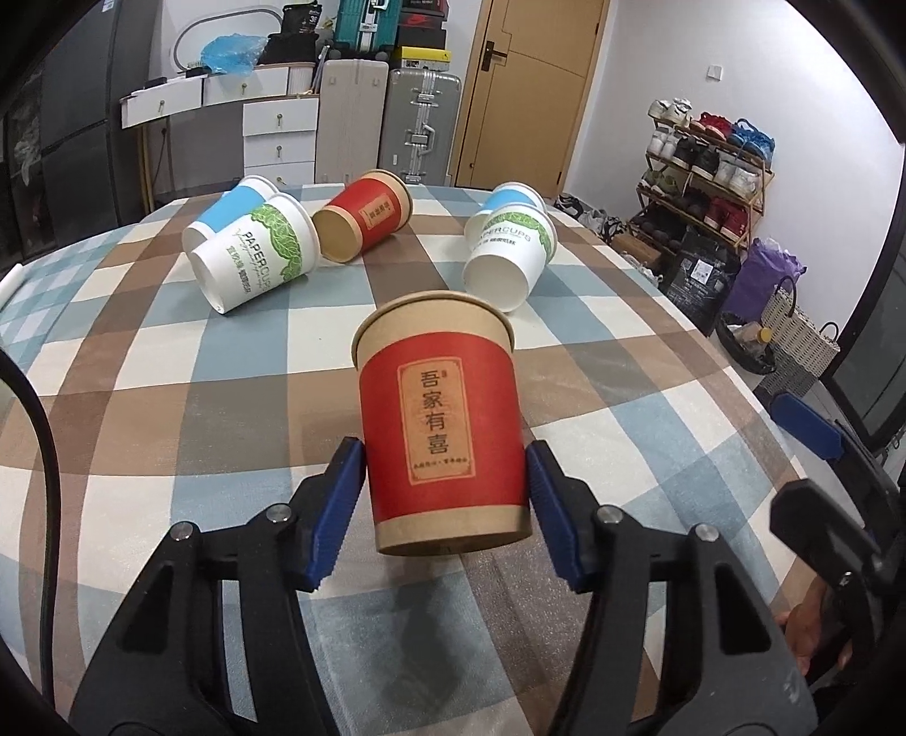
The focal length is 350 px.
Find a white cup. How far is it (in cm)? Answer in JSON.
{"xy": [272, 244], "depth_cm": 21.3}
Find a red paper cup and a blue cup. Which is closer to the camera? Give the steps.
Red paper cup: at (441, 423), depth ≈ 10.3 cm
Blue cup: at (253, 190), depth ≈ 24.9 cm
Depths: 10.3 < 24.9
Closer: red paper cup
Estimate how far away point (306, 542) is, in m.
0.069
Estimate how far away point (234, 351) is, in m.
0.197
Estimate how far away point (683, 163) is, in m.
1.171
